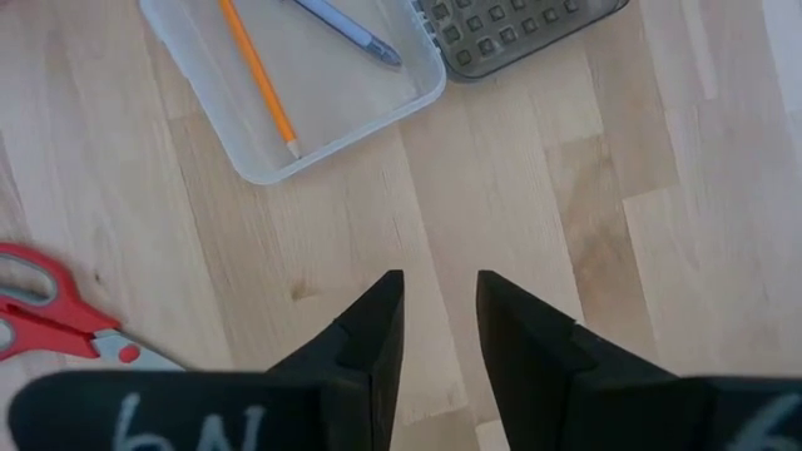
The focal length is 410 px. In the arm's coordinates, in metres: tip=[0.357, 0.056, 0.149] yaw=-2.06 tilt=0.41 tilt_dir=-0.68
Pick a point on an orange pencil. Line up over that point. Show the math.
Orange pencil: pixel (273, 100)
Going straight down, the gripper lands at: (398, 265)
Offset right in the picture ≈ -0.080 m
Offset up in the picture ≈ 0.105 m
Picture right, in the arm's axes = (cos(yaw), sin(yaw)) = (cos(-2.06), sin(-2.06)) = (-0.470, -0.883)
Picture up, in the arm's axes = (-sin(yaw), cos(yaw)) = (0.883, -0.470)
Move = offset right * picture right + offset up * picture up = -0.080 * (-0.470, -0.883) + 0.105 * (0.883, -0.470) = (0.130, 0.021) m
Target = tip + move = (0.357, 0.056) + (0.130, 0.021) = (0.487, 0.077) m
Distance to move = sqrt(0.130^2 + 0.021^2) = 0.132 m
Lined up to begin with (within 0.02 m)? 0.132 >= 0.02, so no
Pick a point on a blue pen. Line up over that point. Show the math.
Blue pen: pixel (348, 29)
Going straight down, the gripper lands at: (398, 265)
Offset right in the picture ≈ -0.033 m
Offset up in the picture ≈ 0.151 m
Picture right, in the arm's axes = (cos(yaw), sin(yaw)) = (cos(-2.06), sin(-2.06)) = (-0.470, -0.883)
Picture up, in the arm's axes = (-sin(yaw), cos(yaw)) = (0.883, -0.470)
Move = offset right * picture right + offset up * picture up = -0.033 * (-0.470, -0.883) + 0.151 * (0.883, -0.470) = (0.149, -0.042) m
Target = tip + move = (0.357, 0.056) + (0.149, -0.042) = (0.506, 0.014) m
Distance to move = sqrt(0.149^2 + (-0.042)^2) = 0.155 m
Lined up to begin with (within 0.02 m)? 0.155 >= 0.02, so no
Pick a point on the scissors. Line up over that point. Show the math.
Scissors: pixel (52, 321)
Going straight down, the gripper lands at: (398, 265)
Offset right in the picture ≈ -0.206 m
Offset up in the picture ≈ -0.032 m
Picture right, in the arm's axes = (cos(yaw), sin(yaw)) = (cos(-2.06), sin(-2.06)) = (-0.470, -0.883)
Picture up, in the arm's axes = (-sin(yaw), cos(yaw)) = (0.883, -0.470)
Move = offset right * picture right + offset up * picture up = -0.206 * (-0.470, -0.883) + (-0.032) * (0.883, -0.470) = (0.069, 0.197) m
Target = tip + move = (0.357, 0.056) + (0.069, 0.197) = (0.426, 0.253) m
Distance to move = sqrt(0.069^2 + 0.197^2) = 0.209 m
Lined up to begin with (within 0.02 m)? 0.209 >= 0.02, so no
